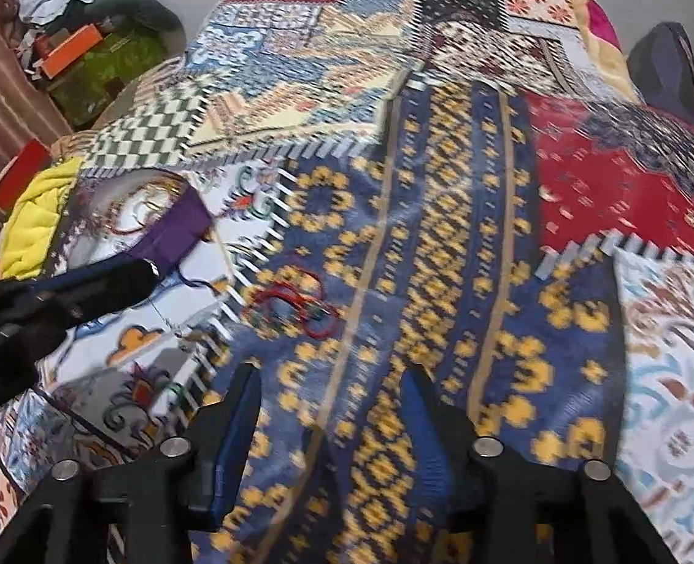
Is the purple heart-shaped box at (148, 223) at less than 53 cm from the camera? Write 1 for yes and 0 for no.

1

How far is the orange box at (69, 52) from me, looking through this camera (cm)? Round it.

102 cm.

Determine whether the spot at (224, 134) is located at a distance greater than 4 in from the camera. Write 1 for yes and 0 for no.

1

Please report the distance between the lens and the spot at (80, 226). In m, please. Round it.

0.27 m.

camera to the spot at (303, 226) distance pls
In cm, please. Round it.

22 cm.

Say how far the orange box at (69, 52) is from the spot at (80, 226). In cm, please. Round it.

146 cm.

